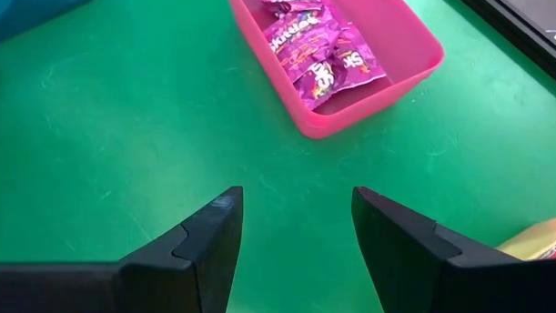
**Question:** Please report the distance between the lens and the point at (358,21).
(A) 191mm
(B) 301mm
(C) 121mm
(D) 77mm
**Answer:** B

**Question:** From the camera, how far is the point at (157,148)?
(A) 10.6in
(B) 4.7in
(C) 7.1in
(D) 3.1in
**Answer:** A

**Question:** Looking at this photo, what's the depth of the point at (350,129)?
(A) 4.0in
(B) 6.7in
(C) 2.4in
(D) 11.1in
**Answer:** D

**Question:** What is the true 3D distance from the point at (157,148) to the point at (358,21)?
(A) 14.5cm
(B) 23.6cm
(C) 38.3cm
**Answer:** B

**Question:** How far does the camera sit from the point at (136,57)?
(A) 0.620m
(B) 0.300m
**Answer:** B

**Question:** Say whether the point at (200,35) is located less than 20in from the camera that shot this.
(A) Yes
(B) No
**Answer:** A

